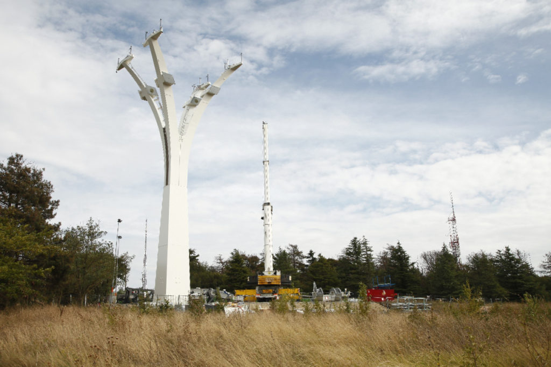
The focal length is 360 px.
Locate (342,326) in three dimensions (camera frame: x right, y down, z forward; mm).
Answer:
(1751, 3734, 9531)

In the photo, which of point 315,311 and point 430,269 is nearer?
point 315,311

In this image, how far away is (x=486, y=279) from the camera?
4047 cm

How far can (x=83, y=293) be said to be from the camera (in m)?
30.2

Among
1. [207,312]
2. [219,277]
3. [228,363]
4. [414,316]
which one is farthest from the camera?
[219,277]

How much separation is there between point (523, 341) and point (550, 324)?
148 cm

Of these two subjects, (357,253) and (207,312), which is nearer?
(207,312)

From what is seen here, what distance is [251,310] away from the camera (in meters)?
17.7

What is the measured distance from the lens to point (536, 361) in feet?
17.1

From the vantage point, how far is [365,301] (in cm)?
1212

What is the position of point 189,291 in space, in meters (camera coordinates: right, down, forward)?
(-6.56, 8.28, 27.86)

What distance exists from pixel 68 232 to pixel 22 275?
55.4ft

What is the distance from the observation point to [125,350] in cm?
825

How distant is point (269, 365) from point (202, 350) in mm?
1880

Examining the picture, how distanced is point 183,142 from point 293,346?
23702mm

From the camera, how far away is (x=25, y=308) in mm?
18516

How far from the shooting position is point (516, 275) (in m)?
38.3

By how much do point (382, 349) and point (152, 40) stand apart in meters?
27.5

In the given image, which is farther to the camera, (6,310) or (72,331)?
(6,310)

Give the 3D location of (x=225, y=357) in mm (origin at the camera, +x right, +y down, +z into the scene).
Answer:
(-1027, 3552, 7441)

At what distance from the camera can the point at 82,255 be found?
99.1 feet

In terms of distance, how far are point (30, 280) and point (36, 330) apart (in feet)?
39.9

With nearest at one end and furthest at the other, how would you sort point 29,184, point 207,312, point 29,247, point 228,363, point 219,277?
point 228,363 < point 207,312 < point 29,247 < point 29,184 < point 219,277
